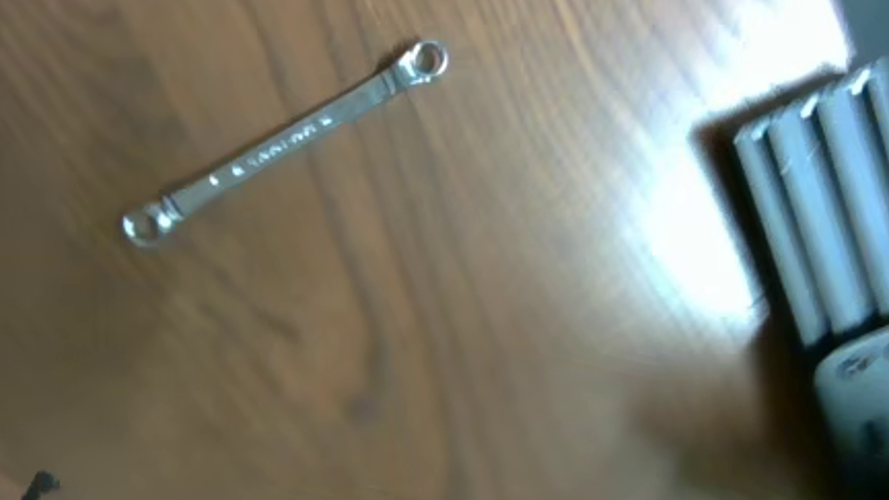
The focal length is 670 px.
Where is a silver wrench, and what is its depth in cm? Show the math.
Position in the image: (414, 70)
Edge pixels: (129, 236), (445, 50)
Size in pixels = sqrt((445 - 129)^2 + (236 - 50)^2) = 367 px
Actual size ≈ 16.7 cm
Depth = focal length * actual size / size in pixels = 670 * 16.7 / 367 = 30.5 cm
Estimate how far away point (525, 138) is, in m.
0.293
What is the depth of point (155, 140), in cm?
30.5
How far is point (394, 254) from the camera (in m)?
0.312
